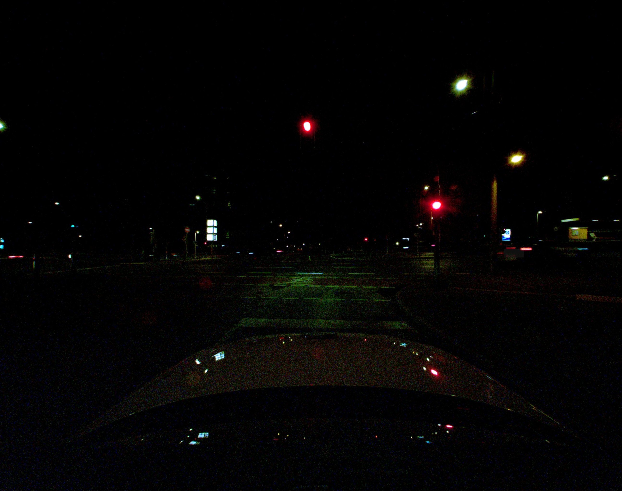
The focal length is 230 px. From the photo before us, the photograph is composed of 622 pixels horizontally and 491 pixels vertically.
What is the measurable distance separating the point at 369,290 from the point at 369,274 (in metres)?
4.63

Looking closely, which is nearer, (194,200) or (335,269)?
(335,269)

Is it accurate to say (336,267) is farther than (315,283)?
Yes

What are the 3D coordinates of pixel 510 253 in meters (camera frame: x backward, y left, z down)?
(-14.31, -12.00, 0.58)

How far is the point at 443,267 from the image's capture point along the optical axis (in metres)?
15.9

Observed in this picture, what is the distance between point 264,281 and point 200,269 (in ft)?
28.5

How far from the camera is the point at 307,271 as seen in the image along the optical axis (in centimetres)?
1422

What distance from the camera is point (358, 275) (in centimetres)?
1229

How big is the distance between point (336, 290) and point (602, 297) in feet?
22.5

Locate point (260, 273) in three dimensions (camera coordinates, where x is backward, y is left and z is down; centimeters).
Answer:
(-1344, 316, 168)

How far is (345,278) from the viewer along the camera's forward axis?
11.1 metres

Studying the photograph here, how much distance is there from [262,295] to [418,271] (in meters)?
10.00

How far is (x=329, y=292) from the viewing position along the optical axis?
7.91 m

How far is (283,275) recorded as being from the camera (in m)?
12.3

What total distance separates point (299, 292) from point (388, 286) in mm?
3680

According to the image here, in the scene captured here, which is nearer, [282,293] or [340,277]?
[282,293]

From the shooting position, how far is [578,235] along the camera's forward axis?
104 feet

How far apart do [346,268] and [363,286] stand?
678 cm

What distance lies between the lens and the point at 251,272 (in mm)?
13593

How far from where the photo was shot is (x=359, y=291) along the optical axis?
26.4 feet

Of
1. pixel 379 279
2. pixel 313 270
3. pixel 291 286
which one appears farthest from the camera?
pixel 313 270

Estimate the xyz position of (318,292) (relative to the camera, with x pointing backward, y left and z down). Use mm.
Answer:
(-7820, -97, 1617)

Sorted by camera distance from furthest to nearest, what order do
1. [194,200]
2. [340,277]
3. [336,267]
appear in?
[194,200], [336,267], [340,277]
